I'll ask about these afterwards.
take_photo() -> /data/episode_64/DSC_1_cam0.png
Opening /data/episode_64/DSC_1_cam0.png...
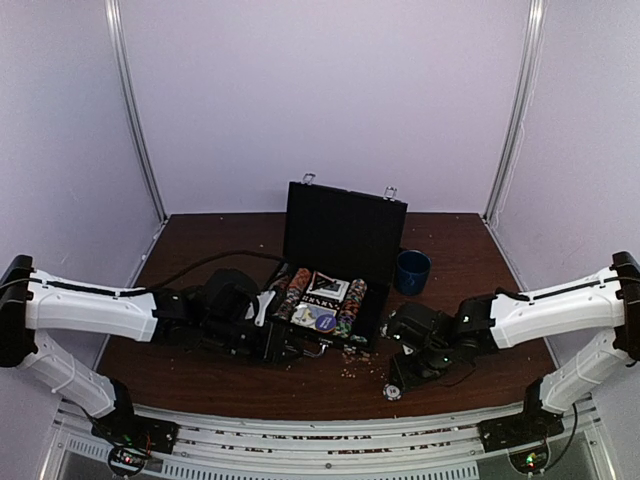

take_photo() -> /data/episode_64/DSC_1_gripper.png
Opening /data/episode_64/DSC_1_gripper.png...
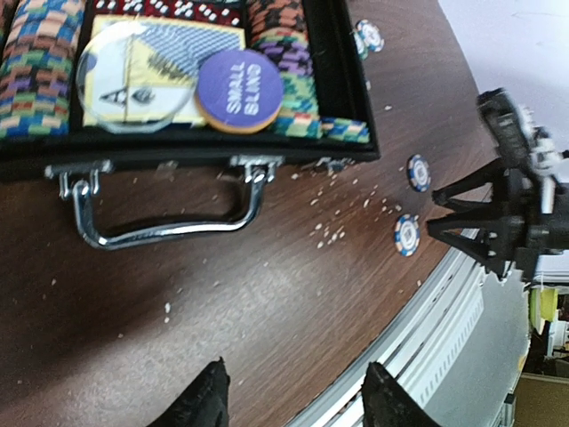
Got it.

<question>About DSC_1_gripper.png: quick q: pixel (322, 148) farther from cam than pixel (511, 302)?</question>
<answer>No.</answer>
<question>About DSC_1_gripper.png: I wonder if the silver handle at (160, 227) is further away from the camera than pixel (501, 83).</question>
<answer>No.</answer>
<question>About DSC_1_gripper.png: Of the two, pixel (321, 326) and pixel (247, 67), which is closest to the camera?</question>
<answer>Pixel (247, 67).</answer>
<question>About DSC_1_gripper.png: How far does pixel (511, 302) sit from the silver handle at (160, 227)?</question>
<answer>26.1in.</answer>
